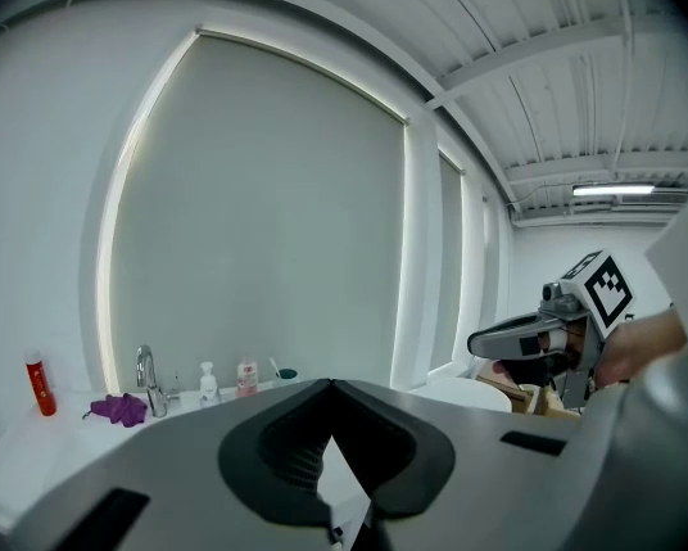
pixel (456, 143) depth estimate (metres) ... 1.47
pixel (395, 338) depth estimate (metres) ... 1.25
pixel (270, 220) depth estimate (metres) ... 0.78
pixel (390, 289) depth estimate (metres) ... 1.21
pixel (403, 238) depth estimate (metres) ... 1.28
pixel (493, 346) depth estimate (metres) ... 0.19
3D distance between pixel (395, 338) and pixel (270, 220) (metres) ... 1.05
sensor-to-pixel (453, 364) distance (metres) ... 1.76
